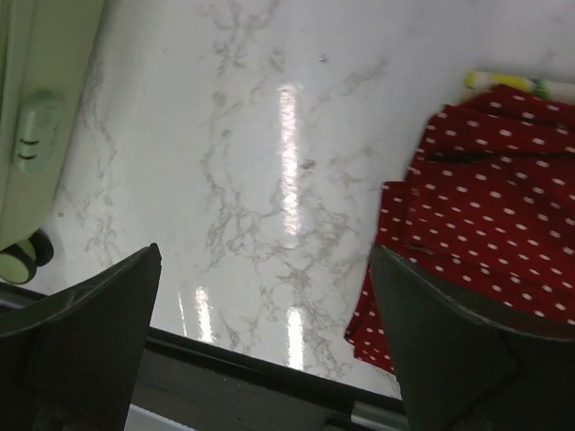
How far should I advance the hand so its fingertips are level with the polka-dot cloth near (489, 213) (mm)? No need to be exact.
About 56 mm, forward only.

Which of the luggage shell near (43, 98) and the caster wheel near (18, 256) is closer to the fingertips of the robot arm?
Looks like the luggage shell.

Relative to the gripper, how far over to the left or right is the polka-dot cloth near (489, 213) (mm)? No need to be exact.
For the polka-dot cloth near (489, 213): 133 mm to the right.

